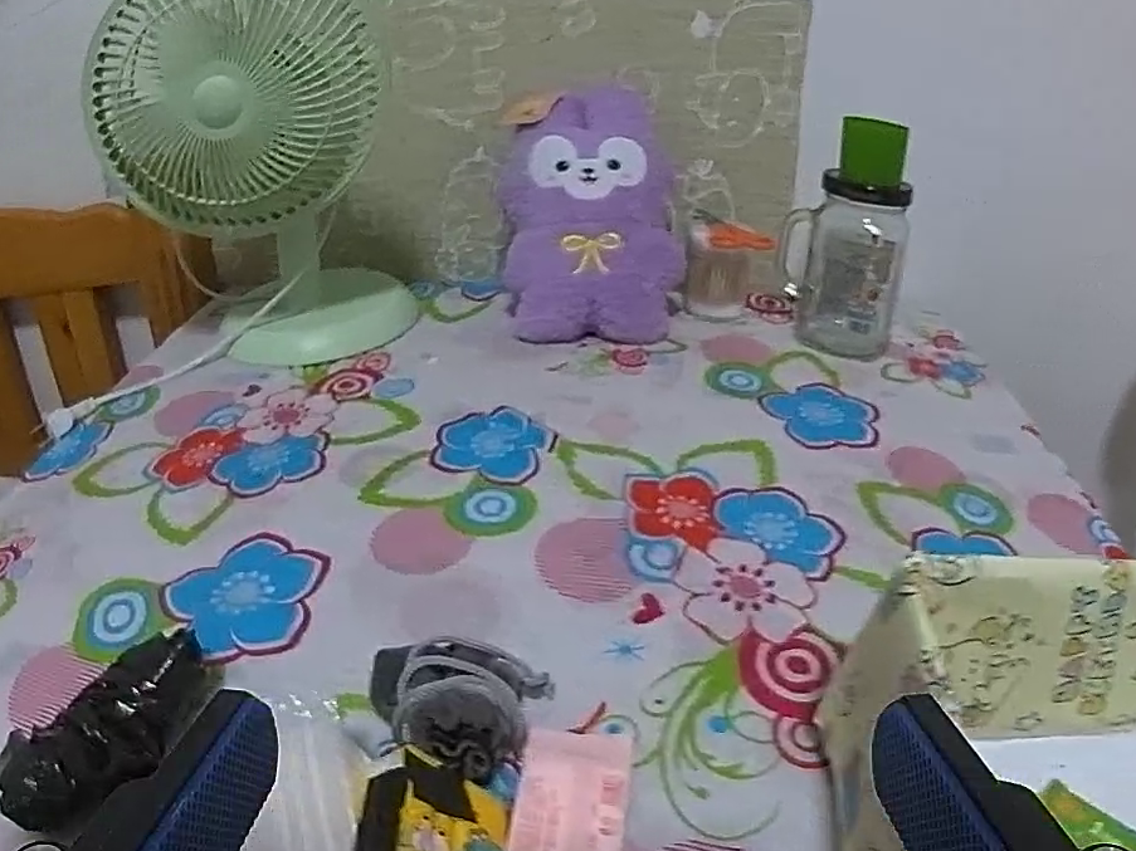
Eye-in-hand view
Prompt: Which is horizontally closer to the right edge of the image, the pink pack or the green fan?
1) the green fan
2) the pink pack
Response: 2

Prompt: Claim one: the green fan sits left of the purple plush. Claim two: the green fan sits right of the purple plush. Which claim is true, the second claim or the first claim?
1) the second claim
2) the first claim
Response: 2

Prompt: For a grab at the centre of this view, which way should the robot correct to get the crumpled black bag at [101, 733], right or left?
1) left
2) right
Response: 1

Prompt: If you ran np.flipud on the photo, which side would the crumpled black bag at [101, 733] appear on, left or right?
1) left
2) right
Response: 1

Prompt: Is it false that the pink pack is closer to the camera than the purple plush?
1) no
2) yes
Response: 1

